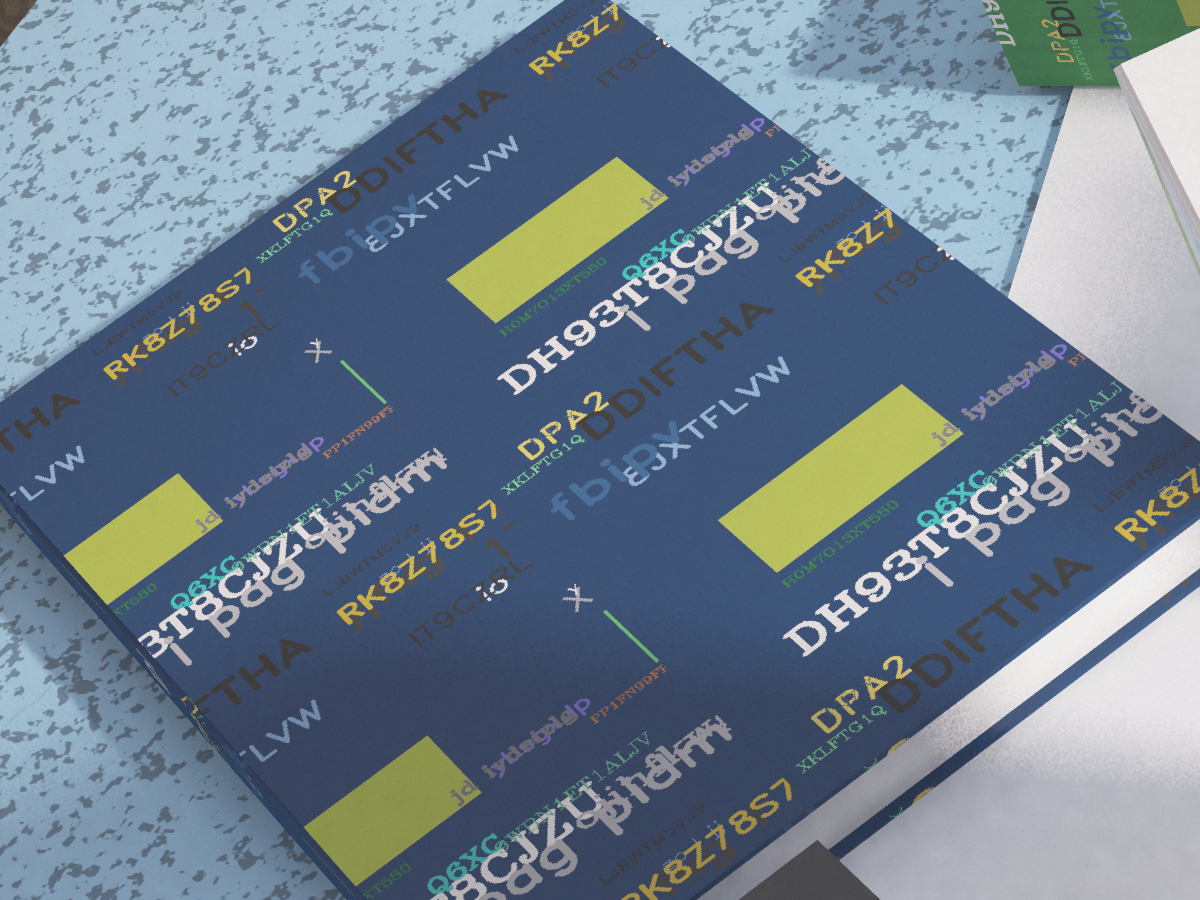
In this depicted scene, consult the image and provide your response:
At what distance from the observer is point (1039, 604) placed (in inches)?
27.83

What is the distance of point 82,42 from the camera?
939 mm

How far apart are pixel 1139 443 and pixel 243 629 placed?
148 mm

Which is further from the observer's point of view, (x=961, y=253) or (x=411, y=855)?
(x=961, y=253)

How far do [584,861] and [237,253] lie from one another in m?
0.179

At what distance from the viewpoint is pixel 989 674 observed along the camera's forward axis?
0.701m

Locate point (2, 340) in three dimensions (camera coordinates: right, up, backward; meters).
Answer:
(-0.108, 0.020, -0.879)

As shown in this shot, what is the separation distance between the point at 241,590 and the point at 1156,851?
171 mm

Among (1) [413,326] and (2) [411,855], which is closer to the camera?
(2) [411,855]

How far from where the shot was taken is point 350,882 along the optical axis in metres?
0.723

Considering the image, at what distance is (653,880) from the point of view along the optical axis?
69.7 centimetres

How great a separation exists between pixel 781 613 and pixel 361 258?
0.448ft

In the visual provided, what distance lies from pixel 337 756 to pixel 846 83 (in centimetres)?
16.6

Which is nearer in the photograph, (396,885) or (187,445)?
(396,885)

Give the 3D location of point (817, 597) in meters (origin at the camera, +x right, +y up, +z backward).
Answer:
(0.032, -0.022, -0.726)

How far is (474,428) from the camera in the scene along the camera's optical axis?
78.6 centimetres

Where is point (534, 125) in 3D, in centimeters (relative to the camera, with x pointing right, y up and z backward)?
(-1.1, 5.6, -83.9)

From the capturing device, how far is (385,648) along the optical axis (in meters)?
0.756

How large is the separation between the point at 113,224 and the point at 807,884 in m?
0.298

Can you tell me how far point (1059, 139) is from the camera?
800 millimetres

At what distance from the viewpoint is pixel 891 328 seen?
764 mm
